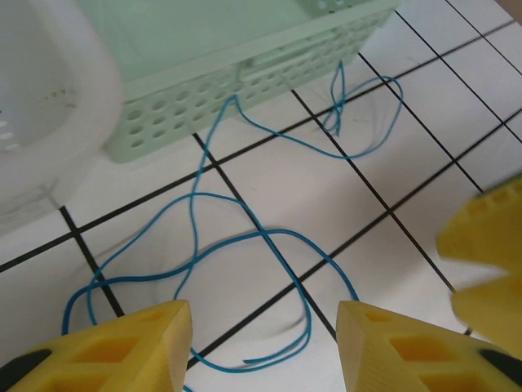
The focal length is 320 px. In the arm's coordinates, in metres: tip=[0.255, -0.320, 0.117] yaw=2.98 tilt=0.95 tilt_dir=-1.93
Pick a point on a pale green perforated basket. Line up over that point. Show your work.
Pale green perforated basket: pixel (245, 74)
Going straight down, the gripper lands at: (212, 337)
Offset right in the image ≈ 0.004 m
Offset up in the image ≈ 0.151 m
Image right, in the arm's axes = (cos(yaw), sin(yaw)) = (cos(2.98), sin(2.98)) = (-0.987, 0.161)
Image up, in the arm's axes = (-sin(yaw), cos(yaw)) = (-0.161, -0.987)
Move = offset right * image right + offset up * image up = 0.004 * (-0.987, 0.161) + 0.151 * (-0.161, -0.987) = (-0.028, -0.148) m
Goal = tip + move = (0.255, -0.320) + (-0.028, -0.148) = (0.227, -0.468) m
Length of the move = sqrt((-0.028)^2 + (-0.148)^2) = 0.151 m
Lined up to begin with (within 0.02 m)? 0.151 >= 0.02, so no
